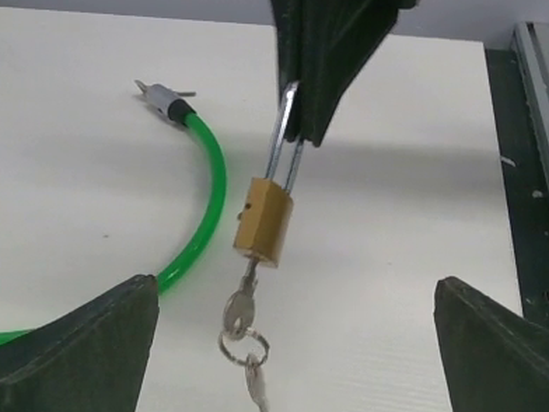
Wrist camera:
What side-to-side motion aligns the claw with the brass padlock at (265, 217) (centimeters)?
1.1 cm to the left
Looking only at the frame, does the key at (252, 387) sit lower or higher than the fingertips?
Lower
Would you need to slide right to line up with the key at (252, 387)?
No
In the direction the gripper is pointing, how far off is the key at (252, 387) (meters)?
Approximately 0.041 m
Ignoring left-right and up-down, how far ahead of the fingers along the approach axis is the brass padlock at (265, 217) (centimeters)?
Approximately 4.0 cm
